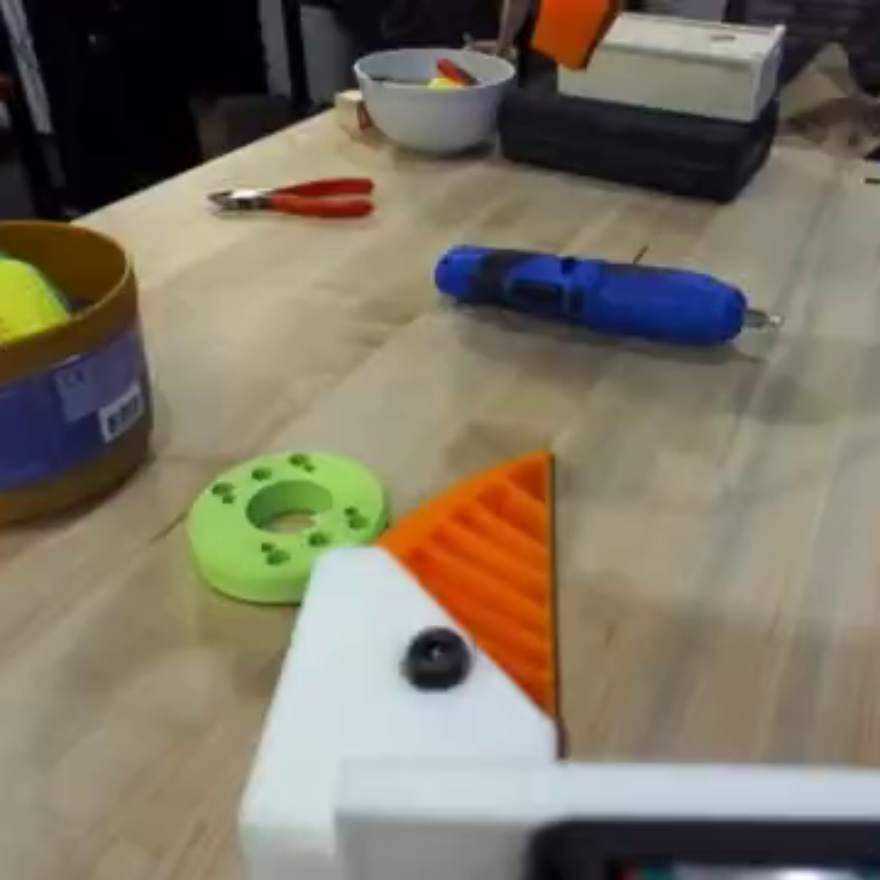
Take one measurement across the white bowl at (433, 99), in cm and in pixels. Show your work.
Real size ≈ 12.4 cm
Opposite edges: (365, 101), (499, 101)
Apparent size = 499 - 365 = 134 px
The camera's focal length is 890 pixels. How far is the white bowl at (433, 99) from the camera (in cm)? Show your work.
Distance = focal length · real size / apparent size = 890 · 12.4 / 134 = 82.4 cm
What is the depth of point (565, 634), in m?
0.376
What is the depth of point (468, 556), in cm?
16.1
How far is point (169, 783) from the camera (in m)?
0.312
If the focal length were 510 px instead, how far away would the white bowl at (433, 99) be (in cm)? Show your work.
Distance = focal length · real size / apparent size = 510 · 12.4 / 134 = 47.2 cm
